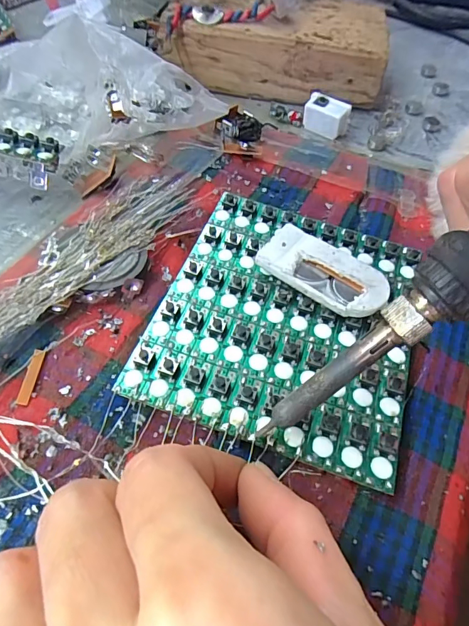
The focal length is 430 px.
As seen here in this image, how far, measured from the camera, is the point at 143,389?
0.14m

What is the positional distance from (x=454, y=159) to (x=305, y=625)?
0.666ft

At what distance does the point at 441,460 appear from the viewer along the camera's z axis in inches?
5.93

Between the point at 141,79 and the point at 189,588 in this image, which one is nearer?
the point at 189,588

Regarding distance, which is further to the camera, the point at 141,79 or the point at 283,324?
the point at 141,79

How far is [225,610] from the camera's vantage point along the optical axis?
0.06 meters

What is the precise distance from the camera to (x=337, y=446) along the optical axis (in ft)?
0.45

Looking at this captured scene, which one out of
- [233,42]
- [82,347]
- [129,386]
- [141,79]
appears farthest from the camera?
[233,42]

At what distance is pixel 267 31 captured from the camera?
0.26 meters

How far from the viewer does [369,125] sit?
0.934 ft

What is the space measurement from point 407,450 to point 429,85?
0.966ft

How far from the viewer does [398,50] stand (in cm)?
35.8

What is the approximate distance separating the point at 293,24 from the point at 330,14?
0.118ft

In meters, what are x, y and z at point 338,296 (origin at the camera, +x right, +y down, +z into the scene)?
(0.039, -0.006, 0.162)

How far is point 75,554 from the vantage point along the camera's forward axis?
8.0 centimetres

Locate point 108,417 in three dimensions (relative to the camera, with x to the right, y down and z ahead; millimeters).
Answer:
(-44, 37, 151)

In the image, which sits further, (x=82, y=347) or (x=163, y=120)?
(x=163, y=120)

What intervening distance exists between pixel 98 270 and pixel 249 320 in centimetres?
6.5

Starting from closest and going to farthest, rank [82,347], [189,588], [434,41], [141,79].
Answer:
1. [189,588]
2. [82,347]
3. [141,79]
4. [434,41]

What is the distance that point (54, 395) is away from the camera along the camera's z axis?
15.5 centimetres

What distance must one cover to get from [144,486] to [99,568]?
15mm

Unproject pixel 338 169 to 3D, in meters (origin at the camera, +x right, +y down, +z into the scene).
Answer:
(0.060, -0.083, 0.247)

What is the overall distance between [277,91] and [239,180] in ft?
0.30
